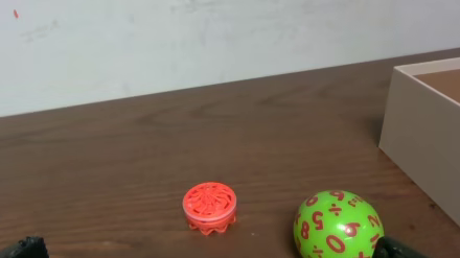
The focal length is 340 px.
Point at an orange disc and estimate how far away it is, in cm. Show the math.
Position in the image: (208, 202)
Endpoints: (183, 208), (235, 208)
Size in the image = 235 - 183 = 52 px
Real size ≈ 4.9 cm
Distance = focal length × real size / size in the image = 340 × 4.9 / 52 = 32.0 cm
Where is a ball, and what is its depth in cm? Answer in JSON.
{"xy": [339, 229], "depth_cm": 23.5}
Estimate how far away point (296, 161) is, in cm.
40.0
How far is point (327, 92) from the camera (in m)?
0.541
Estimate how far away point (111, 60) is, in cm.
56.7
